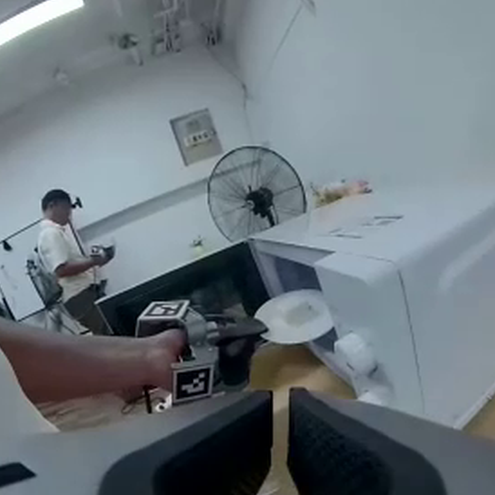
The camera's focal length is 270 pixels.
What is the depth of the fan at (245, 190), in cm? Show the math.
Actual size: about 63.9 cm
Endpoints: (209, 206), (294, 170)
Size in the image = sqrt((294 - 209)^2 + (206 - 170)^2) = 92 px
Depth = focal length * actual size / size in the image = 270 * 63.9 / 92 = 187.5 cm
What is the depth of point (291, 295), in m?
0.50
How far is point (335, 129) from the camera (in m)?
1.62
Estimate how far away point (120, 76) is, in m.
2.44
